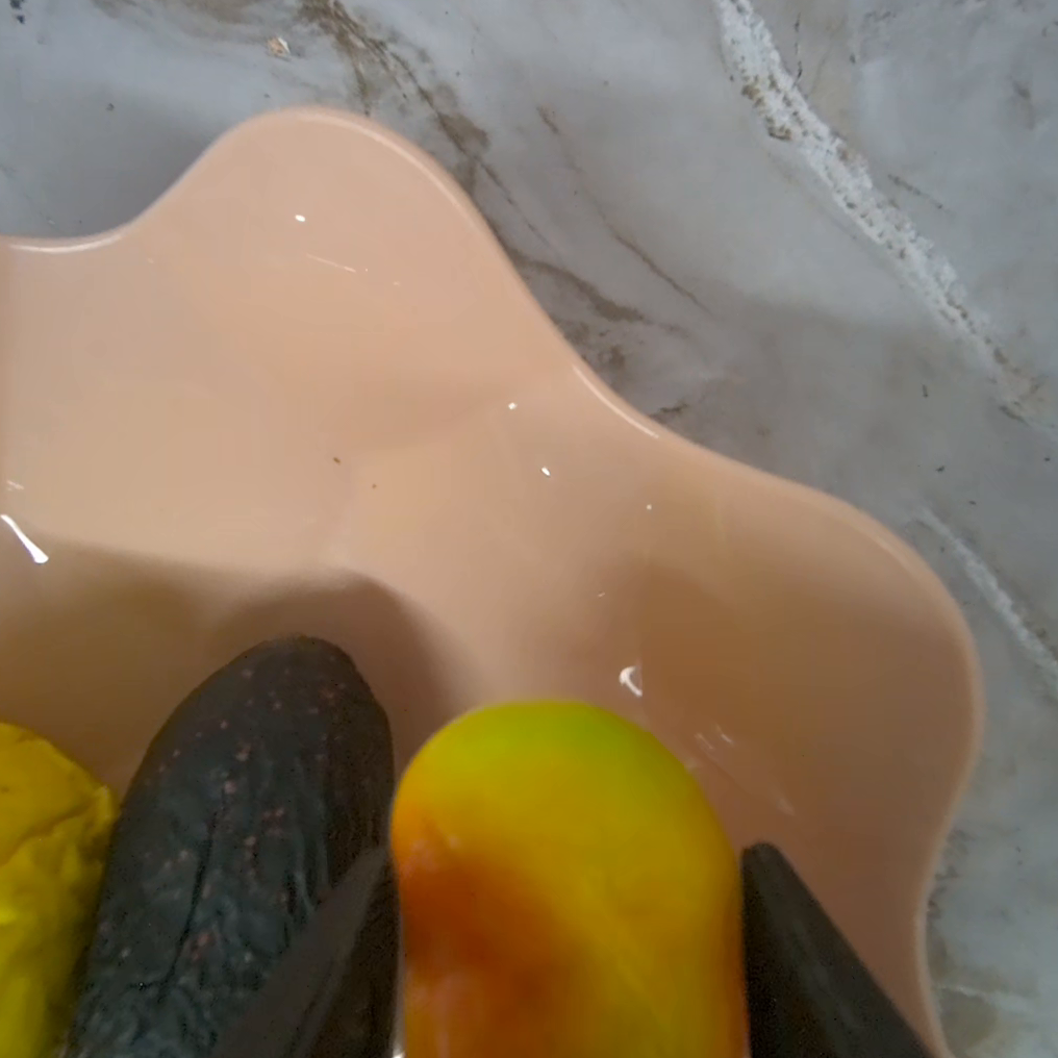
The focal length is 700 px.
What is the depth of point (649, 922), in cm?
7.7
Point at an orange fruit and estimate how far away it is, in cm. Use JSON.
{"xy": [549, 785], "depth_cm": 8.4}
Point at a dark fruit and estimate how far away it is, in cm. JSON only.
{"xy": [254, 816], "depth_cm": 10.6}
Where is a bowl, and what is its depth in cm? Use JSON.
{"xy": [288, 353], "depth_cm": 11.4}
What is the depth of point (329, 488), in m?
0.13
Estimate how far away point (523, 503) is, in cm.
12.1
